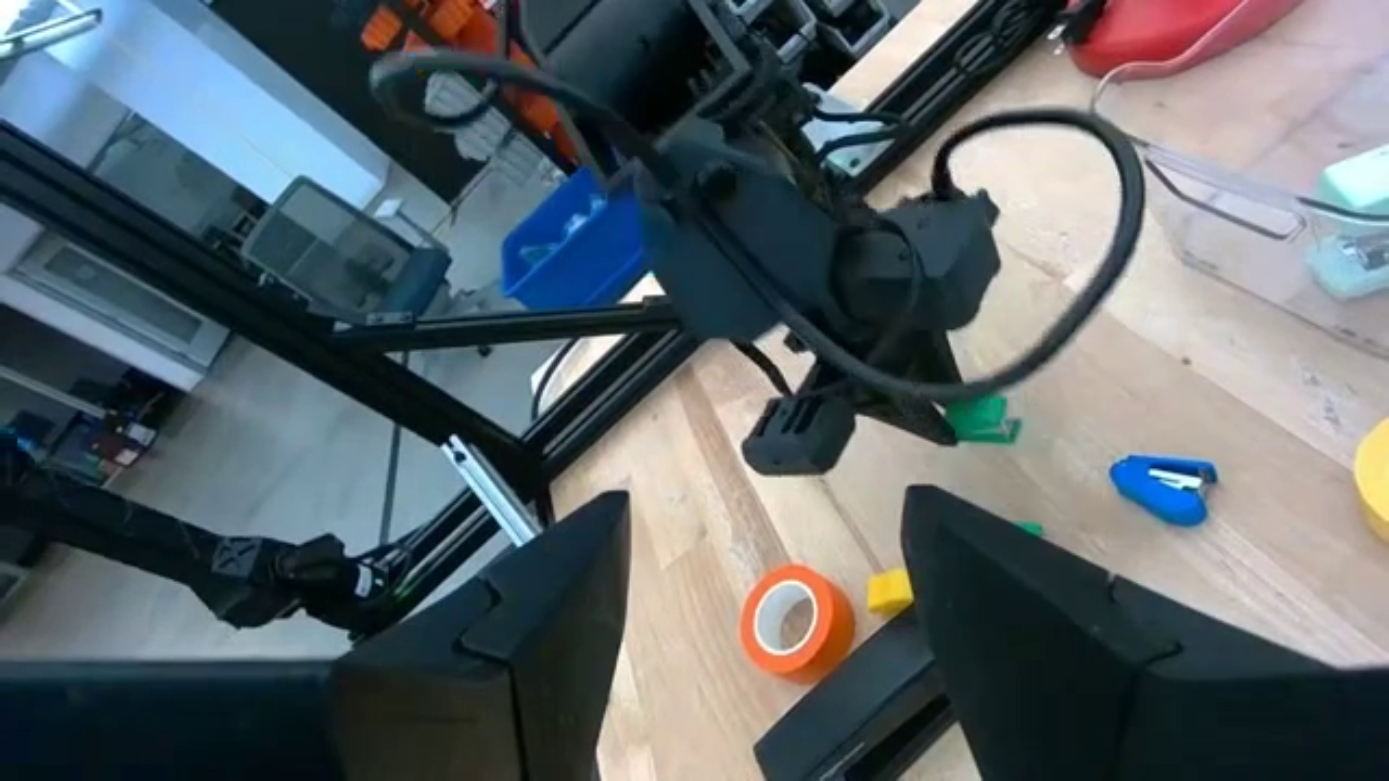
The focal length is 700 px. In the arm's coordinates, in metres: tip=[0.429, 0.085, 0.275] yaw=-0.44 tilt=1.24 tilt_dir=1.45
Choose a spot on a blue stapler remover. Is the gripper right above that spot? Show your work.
Blue stapler remover: at (1162, 489)
Where the gripper would land: below the picture
Offset right in the picture ~ 0.036 m
Offset up in the picture ~ 0.124 m
Picture right, in the arm's axes = (cos(yaw), sin(yaw)) = (cos(-0.44), sin(-0.44)) = (0.905, -0.426)
Picture up, in the arm's axes = (-sin(yaw), cos(yaw)) = (0.426, 0.905)
Move = offset right * picture right + offset up * picture up = 0.036 * (0.905, -0.426) + 0.124 * (0.426, 0.905) = (0.085, 0.097) m
New position = tip + move = (0.429, 0.085) + (0.085, 0.097) = (0.514, 0.182) m
Distance to move = sqrt(0.085**2 + 0.097**2) = 0.129 m
Lined up (within 0.02 m)? 0.129 >= 0.02, so no
